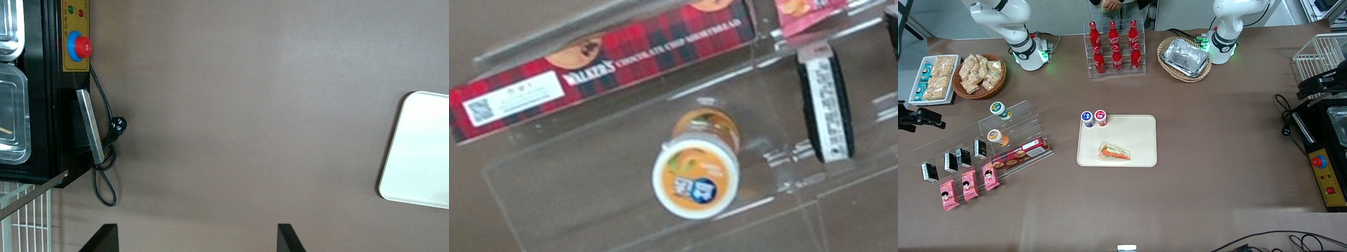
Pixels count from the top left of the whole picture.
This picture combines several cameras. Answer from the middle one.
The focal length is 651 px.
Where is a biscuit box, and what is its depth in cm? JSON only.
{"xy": [597, 68], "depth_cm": 46.6}
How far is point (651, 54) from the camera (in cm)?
46.4
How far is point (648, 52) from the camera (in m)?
0.463
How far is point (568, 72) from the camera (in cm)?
46.7
